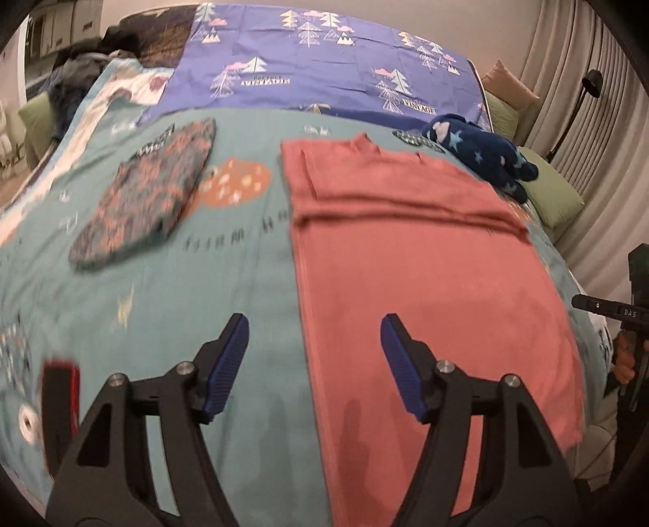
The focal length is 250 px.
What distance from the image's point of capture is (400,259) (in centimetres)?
20.6

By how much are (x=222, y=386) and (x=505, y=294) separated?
25.4 cm

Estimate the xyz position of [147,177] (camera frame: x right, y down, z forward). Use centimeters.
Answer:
(-29.1, -13.9, 35.2)

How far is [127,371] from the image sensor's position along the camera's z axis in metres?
0.149

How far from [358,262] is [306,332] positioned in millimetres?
73

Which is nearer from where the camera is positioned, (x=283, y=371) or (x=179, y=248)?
(x=283, y=371)

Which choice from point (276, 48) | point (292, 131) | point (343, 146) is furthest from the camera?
point (276, 48)

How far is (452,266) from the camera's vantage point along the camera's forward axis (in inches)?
8.28

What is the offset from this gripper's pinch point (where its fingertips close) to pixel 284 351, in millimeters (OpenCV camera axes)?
(-18, 27, 22)

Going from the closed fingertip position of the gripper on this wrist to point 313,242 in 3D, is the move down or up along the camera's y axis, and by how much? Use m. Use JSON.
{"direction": "up", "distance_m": 0.046}

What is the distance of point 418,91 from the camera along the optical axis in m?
0.838

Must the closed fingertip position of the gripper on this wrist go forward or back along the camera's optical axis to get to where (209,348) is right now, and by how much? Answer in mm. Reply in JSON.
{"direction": "back", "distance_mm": 47}

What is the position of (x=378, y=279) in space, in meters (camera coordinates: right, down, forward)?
(0.050, 0.018, 0.188)

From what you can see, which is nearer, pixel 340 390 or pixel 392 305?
pixel 340 390

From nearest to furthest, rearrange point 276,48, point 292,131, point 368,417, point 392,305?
1. point 368,417
2. point 392,305
3. point 292,131
4. point 276,48

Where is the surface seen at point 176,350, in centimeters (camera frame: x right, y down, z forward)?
(-10.2, 7.0, 15.6)

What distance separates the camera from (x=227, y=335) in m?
0.091

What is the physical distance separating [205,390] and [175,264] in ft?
0.598

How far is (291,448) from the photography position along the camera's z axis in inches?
4.43

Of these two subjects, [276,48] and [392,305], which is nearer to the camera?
[392,305]

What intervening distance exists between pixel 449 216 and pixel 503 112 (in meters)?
1.426

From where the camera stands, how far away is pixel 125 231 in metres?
0.258

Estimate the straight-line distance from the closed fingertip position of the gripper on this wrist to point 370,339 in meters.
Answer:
0.048

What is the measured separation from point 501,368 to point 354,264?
15.5 centimetres

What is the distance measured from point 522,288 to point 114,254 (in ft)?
1.618

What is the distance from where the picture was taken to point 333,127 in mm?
424

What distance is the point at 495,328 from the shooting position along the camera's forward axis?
6.57 inches
